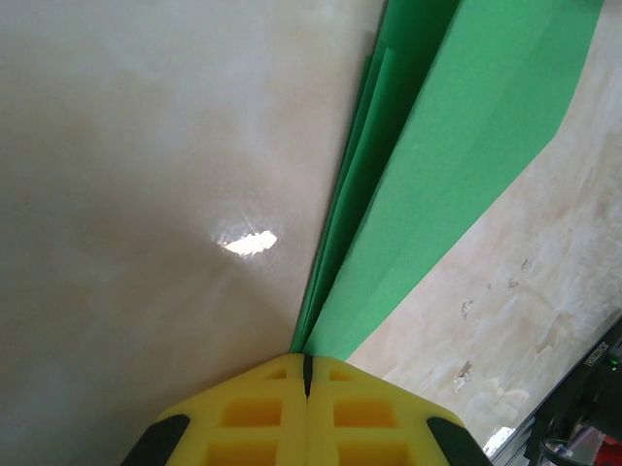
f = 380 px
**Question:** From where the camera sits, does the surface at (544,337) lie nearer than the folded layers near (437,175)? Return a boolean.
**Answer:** false

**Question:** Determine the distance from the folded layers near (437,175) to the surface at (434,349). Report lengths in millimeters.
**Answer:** 70 mm

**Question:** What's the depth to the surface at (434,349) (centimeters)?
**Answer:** 14 cm

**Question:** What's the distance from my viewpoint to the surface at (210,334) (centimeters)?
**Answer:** 8 cm

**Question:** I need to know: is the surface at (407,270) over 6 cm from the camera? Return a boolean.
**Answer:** true

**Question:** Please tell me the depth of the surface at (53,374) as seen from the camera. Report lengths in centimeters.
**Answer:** 6 cm

